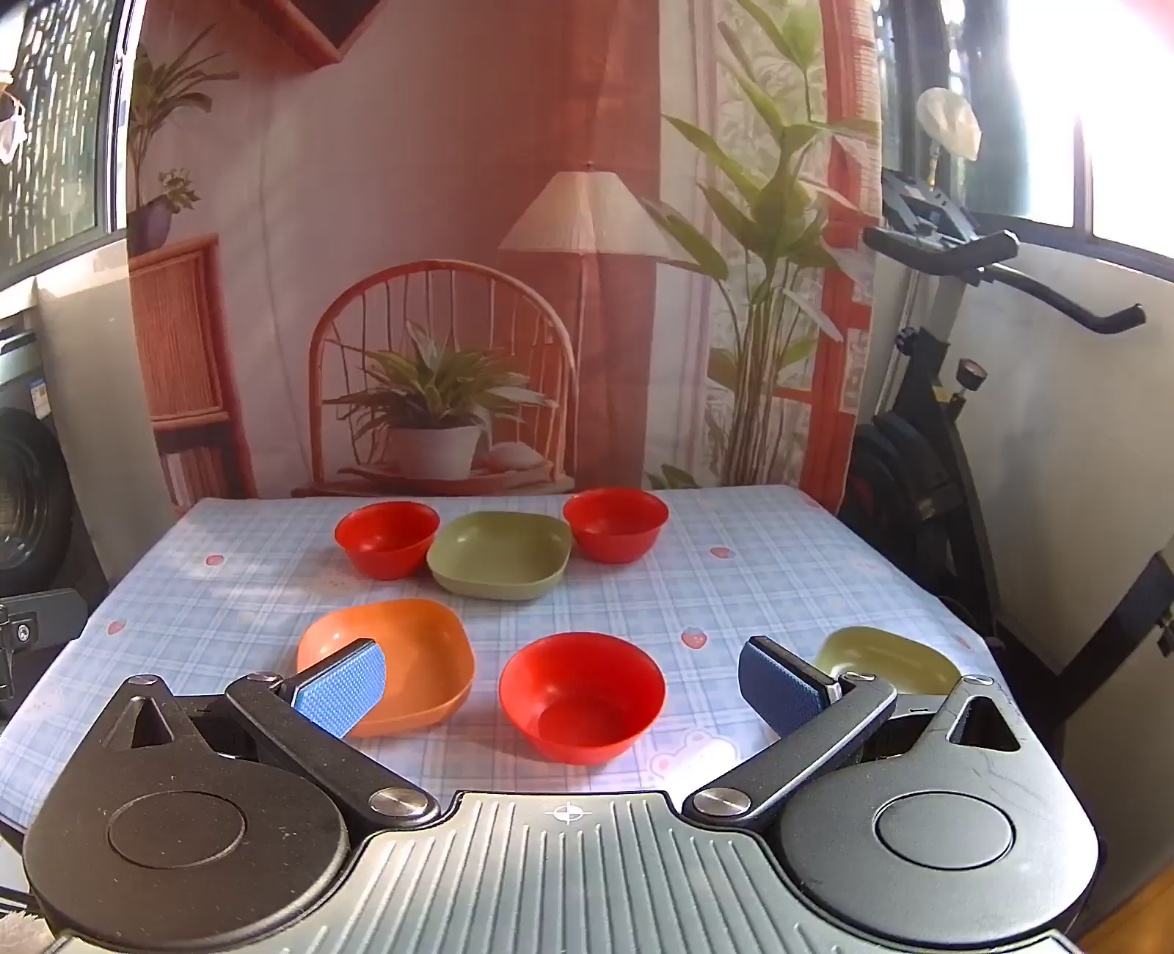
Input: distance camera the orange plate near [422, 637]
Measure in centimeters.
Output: I'd estimate 48.1 cm.
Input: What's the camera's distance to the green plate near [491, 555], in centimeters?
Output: Close to 61.0 cm.
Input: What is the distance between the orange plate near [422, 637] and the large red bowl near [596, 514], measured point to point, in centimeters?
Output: approx 26.9 cm
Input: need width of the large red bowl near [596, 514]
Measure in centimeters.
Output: It's about 10.6 cm across.
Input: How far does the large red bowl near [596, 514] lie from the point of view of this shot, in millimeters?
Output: The depth is 659 mm.
